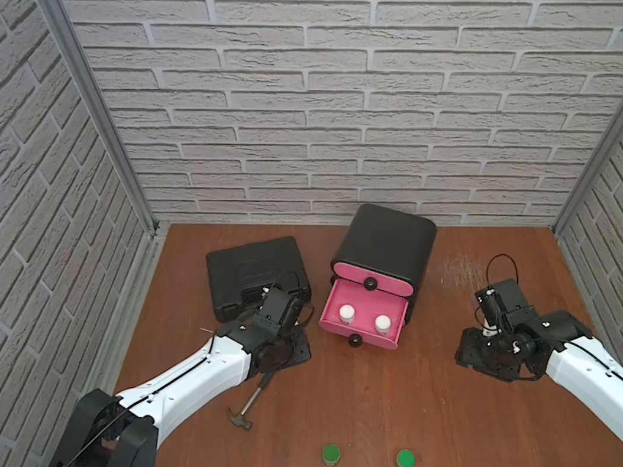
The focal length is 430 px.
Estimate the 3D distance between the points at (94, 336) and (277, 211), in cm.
56.2
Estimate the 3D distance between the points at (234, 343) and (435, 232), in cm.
59.8
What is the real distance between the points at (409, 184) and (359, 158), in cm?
16.2
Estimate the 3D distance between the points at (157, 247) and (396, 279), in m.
0.704
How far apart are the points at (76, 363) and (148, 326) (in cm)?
16.6
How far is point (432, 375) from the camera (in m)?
0.945
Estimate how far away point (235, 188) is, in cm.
117.1
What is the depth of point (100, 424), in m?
0.472
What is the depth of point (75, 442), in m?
0.446
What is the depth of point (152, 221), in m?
1.242
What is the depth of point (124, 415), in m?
0.455
